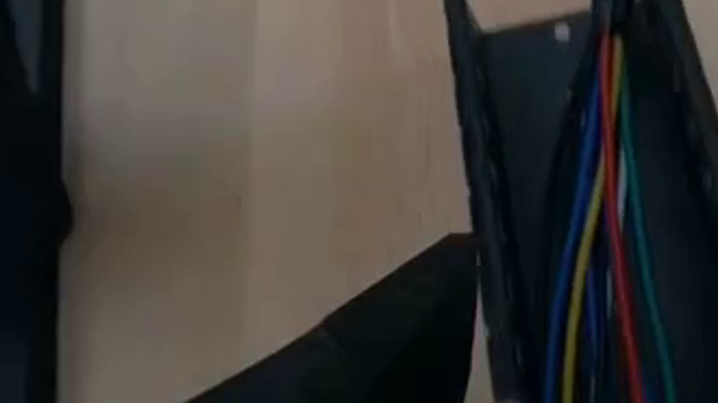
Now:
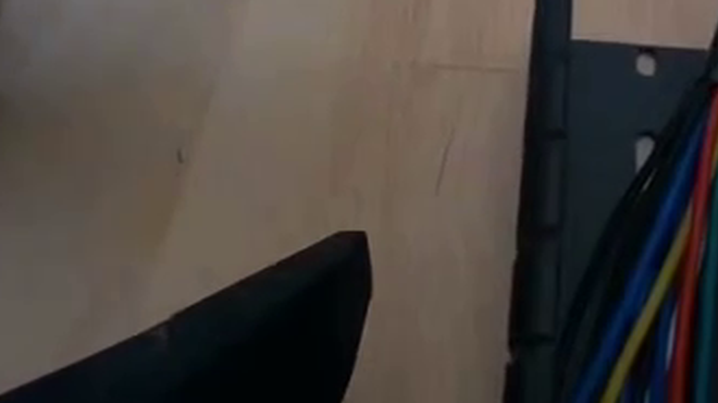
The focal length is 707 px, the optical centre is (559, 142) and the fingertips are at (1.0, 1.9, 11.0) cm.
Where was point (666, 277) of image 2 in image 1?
[597, 200]
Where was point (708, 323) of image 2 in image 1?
[640, 231]
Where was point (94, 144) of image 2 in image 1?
[177, 211]
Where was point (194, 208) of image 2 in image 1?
[260, 235]
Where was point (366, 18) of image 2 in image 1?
[344, 57]
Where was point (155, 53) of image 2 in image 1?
[199, 130]
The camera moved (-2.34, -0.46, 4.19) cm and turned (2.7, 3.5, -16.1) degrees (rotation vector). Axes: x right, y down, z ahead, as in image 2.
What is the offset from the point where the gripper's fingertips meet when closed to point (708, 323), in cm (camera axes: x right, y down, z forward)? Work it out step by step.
In image 1: (640, 231)
Lens distortion: small
Without the rotation = (640, 231) rotated by (-2.7, -3.5, 16.1) degrees = (565, 277)
Shift in x = 565 - 708 = -143 px
Pixels from centre = 565 - 559 = 6 px
Depth = (focal length * move right - pixels from centre * move ahead) / shift = (707 * (-2.34) - 6 * 4.19) / (-143) = (-1654.38 - 25.14) / (-143) = -1679.52 / (-143) = 11.7 cm
Right of the camera = (x - centre x) * depth / focal length = (708 - 559) * 11.7 / 707 = 2.5 cm
Down from the camera = (y - centre y) * depth / focal length = (323 - 142) * 11.7 / 707 = 3.0 cm
From the fingertips = (right, down, depth) - fingertips = (2.5, 3.0, 11.7) - (1.0, 1.9, 11.0) = (1.5, 1.1, 0.7) cm
Between the fingers? maybe
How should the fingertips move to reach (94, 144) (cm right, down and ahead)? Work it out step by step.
In image 1: (177, 211)
Lens distortion: small
Without the rotation = (177, 211) rotated by (-2.7, -3.5, 16.1) degrees = (110, 128)
Shift in x = 110 - 94 = 16 px
Pixels from centre = 110 - 559 = -449 px
Depth = (focal length * move right - pixels from centre * move ahead) / shift = (707 * (-2.34) - (-449) * 4.19) / 16 = (-1654.38 - (-1881.31)) / 16 = 226.93 / 16 = 14.2 cm
Right of the camera = (x - centre x) * depth / focal length = (94 - 559) * 14.2 / 707 = -9.3 cm
Down from the camera = (y - centre y) * depth / focal length = (144 - 142) * 14.2 / 707 = 0.0 cm
From the fingertips = (right, down, depth) - fingertips = (-9.3, 0.0, 14.2) - (1.0, 1.9, 11.0) = (-10.3, -1.9, 3.2) cm
Between the fingers? no
